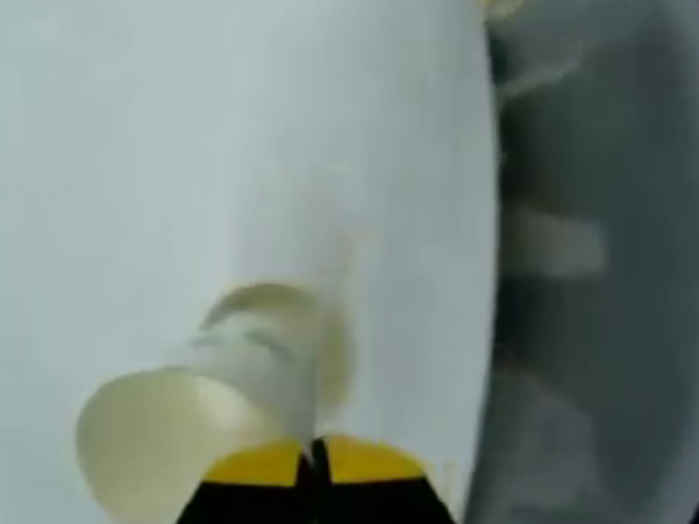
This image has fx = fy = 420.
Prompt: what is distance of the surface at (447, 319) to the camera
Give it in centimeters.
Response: 28.9 centimeters

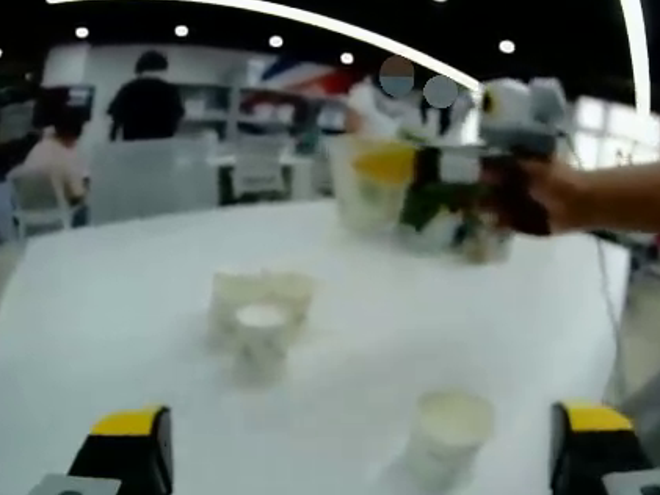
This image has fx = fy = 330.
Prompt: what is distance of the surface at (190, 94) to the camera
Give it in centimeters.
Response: 451.1 centimeters

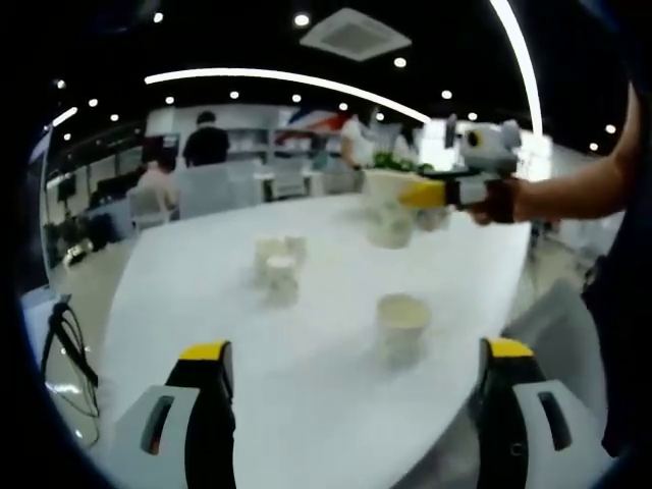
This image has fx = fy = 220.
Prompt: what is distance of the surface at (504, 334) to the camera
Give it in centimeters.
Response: 31.9 centimeters

